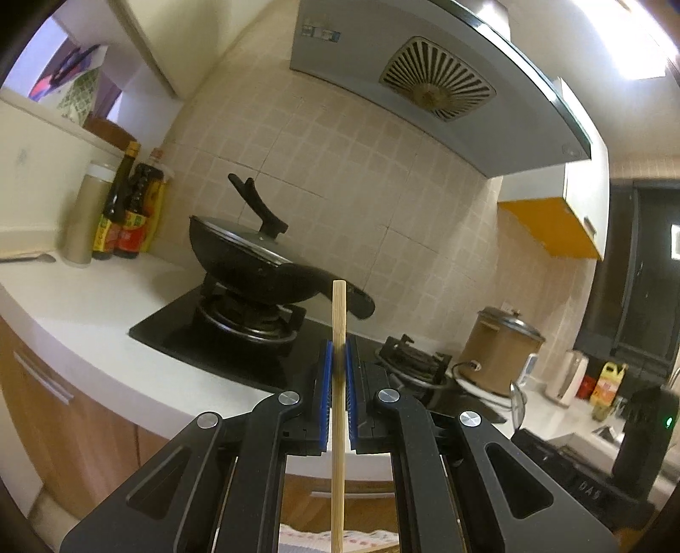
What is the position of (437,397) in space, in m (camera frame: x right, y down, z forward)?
(0.204, 0.244, 0.484)

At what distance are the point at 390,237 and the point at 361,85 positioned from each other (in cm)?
54.4

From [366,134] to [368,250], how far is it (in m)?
0.396

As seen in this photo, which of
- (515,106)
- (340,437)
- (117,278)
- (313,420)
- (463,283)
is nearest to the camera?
(313,420)

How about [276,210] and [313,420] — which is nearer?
[313,420]

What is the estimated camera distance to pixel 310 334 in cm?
59.8

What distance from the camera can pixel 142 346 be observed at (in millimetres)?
248

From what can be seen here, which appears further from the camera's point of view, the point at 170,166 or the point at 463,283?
the point at 463,283

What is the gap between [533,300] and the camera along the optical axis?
107.4 centimetres

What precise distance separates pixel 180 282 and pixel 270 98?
0.637 m

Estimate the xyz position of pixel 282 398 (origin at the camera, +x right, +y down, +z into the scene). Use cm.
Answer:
(-1.9, 3.8, 7.7)

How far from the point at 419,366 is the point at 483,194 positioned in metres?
0.761

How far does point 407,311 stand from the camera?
905 millimetres

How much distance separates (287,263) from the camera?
35.4 centimetres

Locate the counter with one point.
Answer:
(85, 306)

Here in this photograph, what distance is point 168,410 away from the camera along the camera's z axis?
18.9 centimetres

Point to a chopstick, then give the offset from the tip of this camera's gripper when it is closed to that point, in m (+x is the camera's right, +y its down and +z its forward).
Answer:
[338,323], offset (0.000, -0.014, 0.000)

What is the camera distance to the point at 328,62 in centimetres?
62.0

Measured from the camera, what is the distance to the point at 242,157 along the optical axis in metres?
0.700
